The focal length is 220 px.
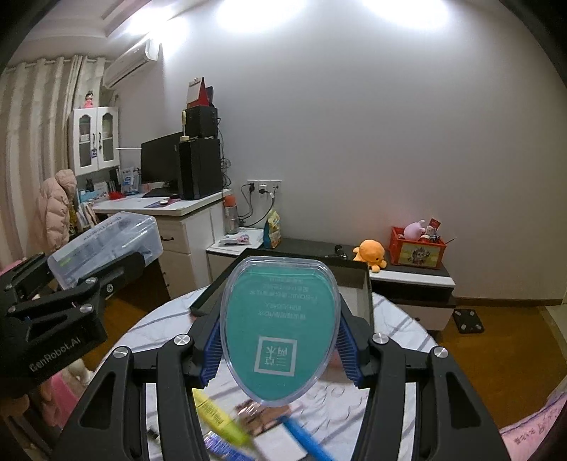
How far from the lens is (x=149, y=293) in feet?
5.06

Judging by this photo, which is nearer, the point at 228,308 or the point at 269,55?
the point at 228,308

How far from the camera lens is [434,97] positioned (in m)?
0.83

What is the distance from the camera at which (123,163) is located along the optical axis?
178.0cm

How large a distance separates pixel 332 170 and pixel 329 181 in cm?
7.1

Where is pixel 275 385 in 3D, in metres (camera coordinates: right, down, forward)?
(-0.002, 0.057, 0.074)

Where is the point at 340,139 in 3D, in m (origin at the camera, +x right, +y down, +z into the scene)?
(0.358, -0.606, 1.146)

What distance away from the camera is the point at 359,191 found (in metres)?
1.23

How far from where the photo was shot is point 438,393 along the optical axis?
0.04 metres

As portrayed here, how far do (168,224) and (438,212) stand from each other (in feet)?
5.29

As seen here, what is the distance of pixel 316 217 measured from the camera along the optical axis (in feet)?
4.53

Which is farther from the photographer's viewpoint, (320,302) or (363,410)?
(363,410)

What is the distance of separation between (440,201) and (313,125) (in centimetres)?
92.4

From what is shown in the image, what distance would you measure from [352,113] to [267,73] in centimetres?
60.3

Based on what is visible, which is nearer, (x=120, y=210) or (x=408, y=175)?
(x=408, y=175)

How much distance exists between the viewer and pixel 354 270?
44.2 centimetres

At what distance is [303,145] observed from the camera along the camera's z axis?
1.23 meters

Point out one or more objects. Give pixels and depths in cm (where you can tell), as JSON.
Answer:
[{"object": "red crate", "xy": [416, 252], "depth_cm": 104.3}, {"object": "blue pen", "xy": [308, 440]}, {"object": "striped tablecloth", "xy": [399, 338]}]
